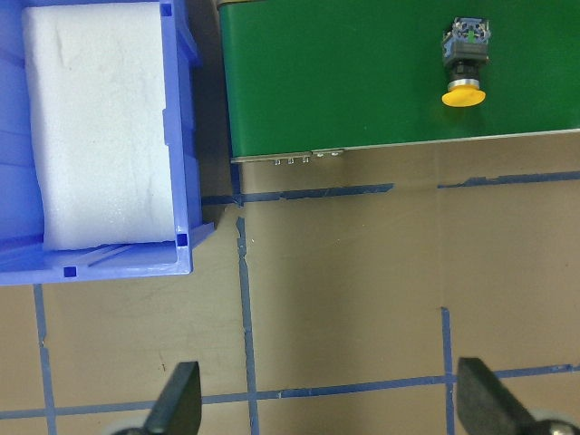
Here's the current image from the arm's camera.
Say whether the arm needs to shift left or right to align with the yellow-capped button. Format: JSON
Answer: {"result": "right"}
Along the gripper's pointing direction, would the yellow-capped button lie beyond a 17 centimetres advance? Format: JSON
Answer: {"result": true}
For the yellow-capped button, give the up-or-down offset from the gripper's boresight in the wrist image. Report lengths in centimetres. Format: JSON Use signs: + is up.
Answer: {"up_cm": 15.0}
